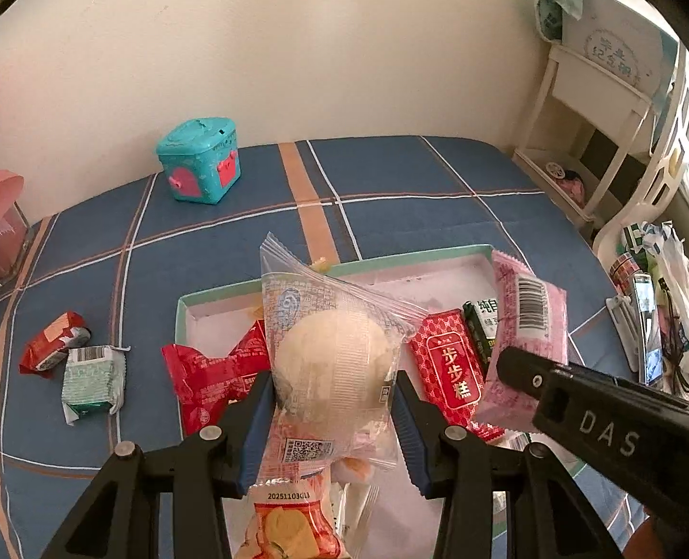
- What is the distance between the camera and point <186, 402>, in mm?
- 145 millimetres.
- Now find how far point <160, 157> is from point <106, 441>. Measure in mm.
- 284 millimetres.
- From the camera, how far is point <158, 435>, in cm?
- 16.1 centimetres.
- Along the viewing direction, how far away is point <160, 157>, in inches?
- 10.1 inches.
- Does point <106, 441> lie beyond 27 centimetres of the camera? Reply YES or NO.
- NO.
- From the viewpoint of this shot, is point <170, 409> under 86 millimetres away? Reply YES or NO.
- NO.
